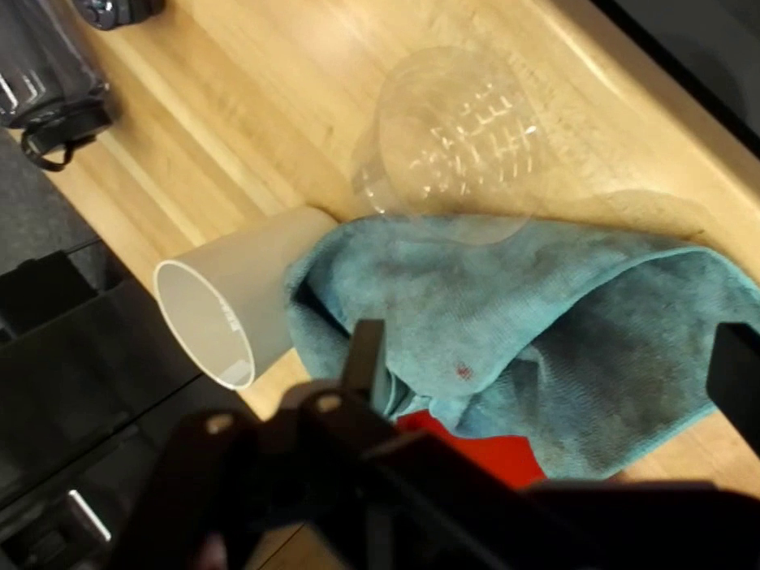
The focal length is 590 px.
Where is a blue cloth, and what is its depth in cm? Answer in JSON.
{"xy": [550, 325], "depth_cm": 28.2}
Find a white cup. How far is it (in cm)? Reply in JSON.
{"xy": [218, 282], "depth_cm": 35.6}
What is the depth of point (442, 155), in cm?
35.1
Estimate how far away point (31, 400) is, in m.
2.03
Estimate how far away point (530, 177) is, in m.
0.32
